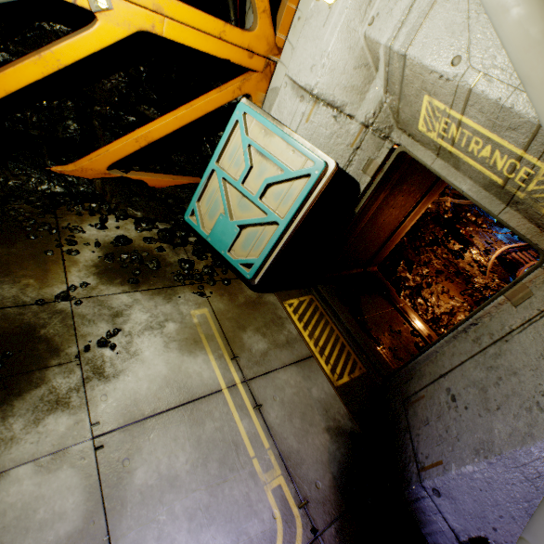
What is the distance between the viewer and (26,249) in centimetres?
349

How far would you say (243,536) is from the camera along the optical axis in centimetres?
241

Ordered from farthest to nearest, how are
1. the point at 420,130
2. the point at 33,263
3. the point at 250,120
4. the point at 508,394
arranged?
1. the point at 250,120
2. the point at 33,263
3. the point at 420,130
4. the point at 508,394

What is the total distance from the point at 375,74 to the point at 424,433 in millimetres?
3905

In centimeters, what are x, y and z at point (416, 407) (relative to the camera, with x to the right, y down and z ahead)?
(163, 152, 333)

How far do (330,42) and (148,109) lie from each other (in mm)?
3476

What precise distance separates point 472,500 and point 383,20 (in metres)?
4.50

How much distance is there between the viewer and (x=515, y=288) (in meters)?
2.70

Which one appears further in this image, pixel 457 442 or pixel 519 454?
pixel 457 442

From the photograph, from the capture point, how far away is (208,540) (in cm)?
231

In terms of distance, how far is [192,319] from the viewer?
3675 millimetres

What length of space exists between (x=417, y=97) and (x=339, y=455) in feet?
12.4

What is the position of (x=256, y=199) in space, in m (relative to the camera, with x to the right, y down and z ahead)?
(-0.20, -0.97, 3.96)

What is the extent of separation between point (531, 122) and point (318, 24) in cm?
252

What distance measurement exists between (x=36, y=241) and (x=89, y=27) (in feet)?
8.34

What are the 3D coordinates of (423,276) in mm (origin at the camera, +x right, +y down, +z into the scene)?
(3334, 93, 6477)

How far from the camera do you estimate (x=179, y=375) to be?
3132 mm

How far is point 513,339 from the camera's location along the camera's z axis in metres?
2.58

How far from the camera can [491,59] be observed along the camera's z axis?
2253mm

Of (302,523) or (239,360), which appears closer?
(302,523)

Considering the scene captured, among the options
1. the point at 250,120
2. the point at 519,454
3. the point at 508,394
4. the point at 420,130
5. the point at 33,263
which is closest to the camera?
the point at 519,454

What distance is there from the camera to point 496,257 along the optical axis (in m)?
9.35
